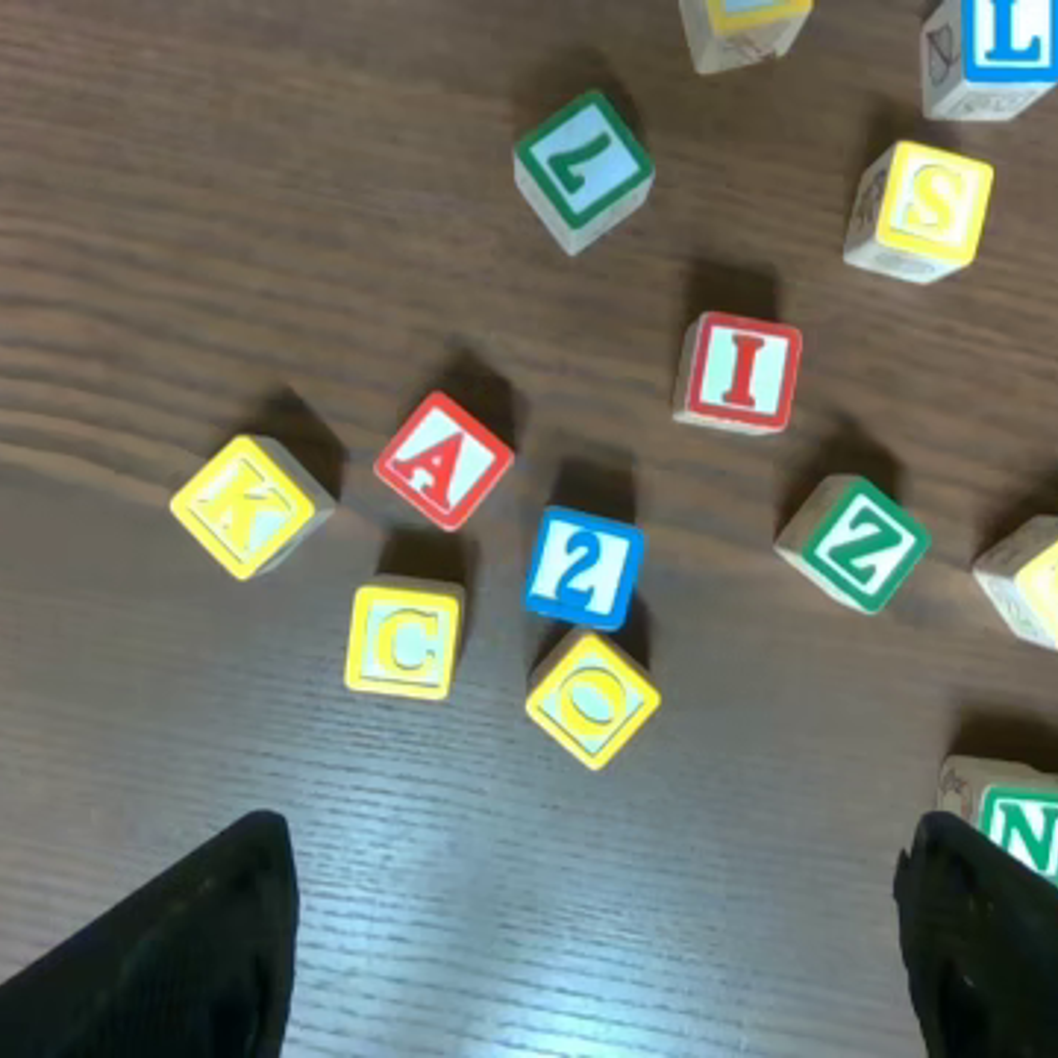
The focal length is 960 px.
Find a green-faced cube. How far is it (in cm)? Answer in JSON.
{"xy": [580, 163], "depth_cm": 26.7}
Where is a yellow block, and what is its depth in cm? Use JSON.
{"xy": [595, 700], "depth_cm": 27.6}
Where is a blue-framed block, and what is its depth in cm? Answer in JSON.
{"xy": [562, 603], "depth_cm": 27.3}
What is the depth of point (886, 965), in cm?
31.7
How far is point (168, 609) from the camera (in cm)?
29.7
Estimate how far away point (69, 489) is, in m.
0.293
